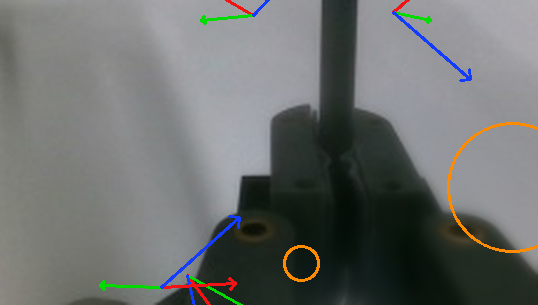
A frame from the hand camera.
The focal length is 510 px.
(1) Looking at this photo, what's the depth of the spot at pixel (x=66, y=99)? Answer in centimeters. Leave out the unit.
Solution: 24.6
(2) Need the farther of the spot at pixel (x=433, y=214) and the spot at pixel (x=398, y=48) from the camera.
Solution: spot at pixel (x=398, y=48)
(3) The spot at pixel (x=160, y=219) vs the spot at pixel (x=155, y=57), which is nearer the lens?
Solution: spot at pixel (x=160, y=219)
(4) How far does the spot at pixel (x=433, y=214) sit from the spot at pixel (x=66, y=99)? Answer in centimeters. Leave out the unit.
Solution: 21.1
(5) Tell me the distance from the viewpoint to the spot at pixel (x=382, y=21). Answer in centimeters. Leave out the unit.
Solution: 26.3
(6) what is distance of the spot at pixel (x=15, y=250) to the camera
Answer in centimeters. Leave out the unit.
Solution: 19.3
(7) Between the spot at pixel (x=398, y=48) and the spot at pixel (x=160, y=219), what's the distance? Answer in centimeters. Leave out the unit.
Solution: 14.0
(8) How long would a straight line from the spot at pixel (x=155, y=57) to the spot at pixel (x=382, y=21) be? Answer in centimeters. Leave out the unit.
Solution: 11.9
